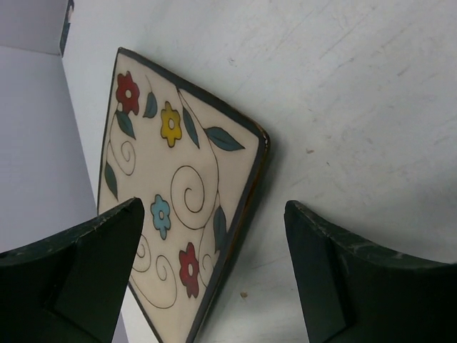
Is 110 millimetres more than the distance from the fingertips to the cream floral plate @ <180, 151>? yep
